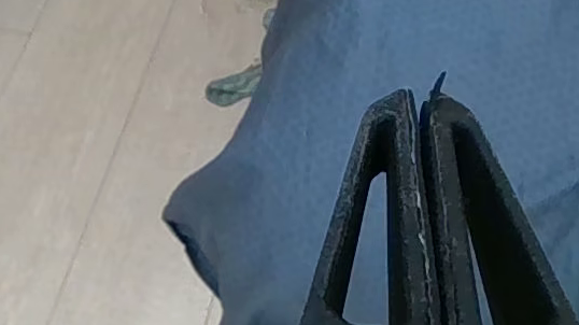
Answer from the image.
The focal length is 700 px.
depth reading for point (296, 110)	397 mm.
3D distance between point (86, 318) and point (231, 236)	525 mm.
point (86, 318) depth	908 mm.
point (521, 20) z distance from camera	392 mm.
